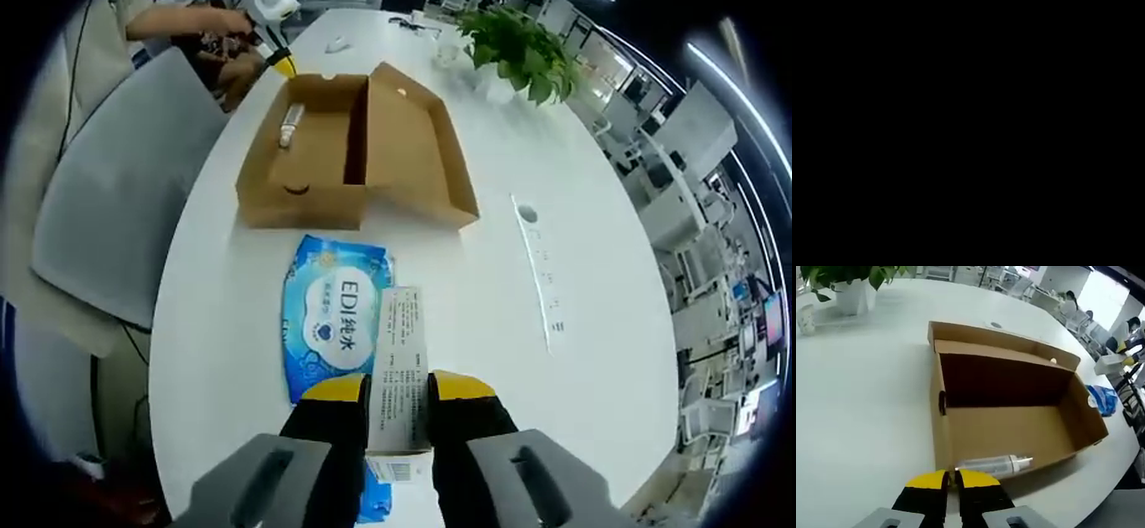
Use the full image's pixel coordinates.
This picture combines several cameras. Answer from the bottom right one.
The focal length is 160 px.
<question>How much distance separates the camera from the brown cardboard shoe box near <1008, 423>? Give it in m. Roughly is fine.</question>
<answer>0.27 metres</answer>
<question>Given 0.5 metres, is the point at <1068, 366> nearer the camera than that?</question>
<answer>yes</answer>
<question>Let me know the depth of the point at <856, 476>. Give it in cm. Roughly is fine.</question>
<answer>15 centimetres</answer>
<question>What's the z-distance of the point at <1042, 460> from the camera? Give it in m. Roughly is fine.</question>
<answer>0.24 metres</answer>
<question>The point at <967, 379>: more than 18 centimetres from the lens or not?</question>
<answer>yes</answer>
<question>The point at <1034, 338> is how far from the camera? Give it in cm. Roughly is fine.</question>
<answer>55 centimetres</answer>
